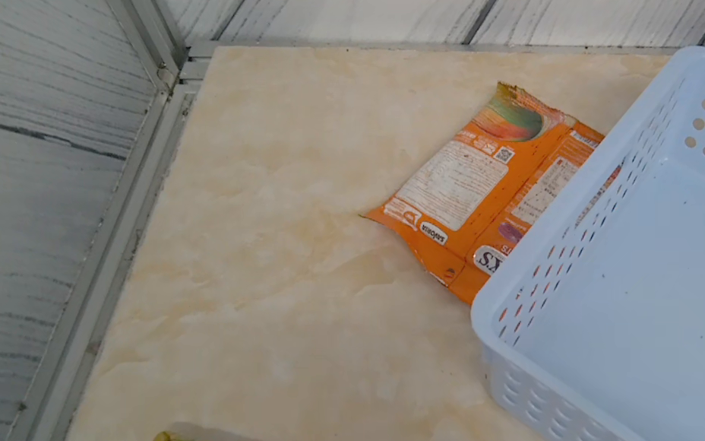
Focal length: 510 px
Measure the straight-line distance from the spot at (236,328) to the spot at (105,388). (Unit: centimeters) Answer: About 7.4 centimeters apart.
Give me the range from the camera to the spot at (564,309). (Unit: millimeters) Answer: Depth: 292 millimeters.
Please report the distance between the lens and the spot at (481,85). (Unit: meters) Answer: I'd estimate 0.423 meters.
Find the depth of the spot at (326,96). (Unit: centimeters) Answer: It's about 43.9 centimeters away.
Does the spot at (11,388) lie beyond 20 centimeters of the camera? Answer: Yep
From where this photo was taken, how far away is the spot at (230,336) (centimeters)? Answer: Roughly 32.4 centimeters from the viewpoint.
